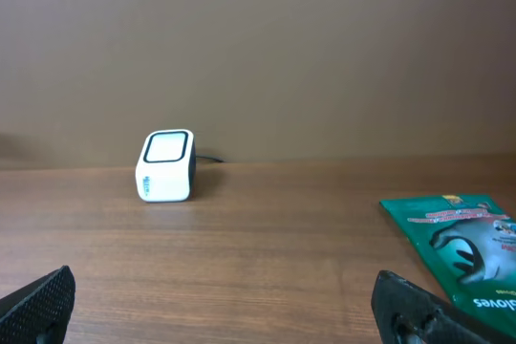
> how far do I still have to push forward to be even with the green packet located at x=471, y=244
8.1 in
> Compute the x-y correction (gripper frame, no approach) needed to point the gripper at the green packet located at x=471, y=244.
10.8 in to the right, then 5.7 in down
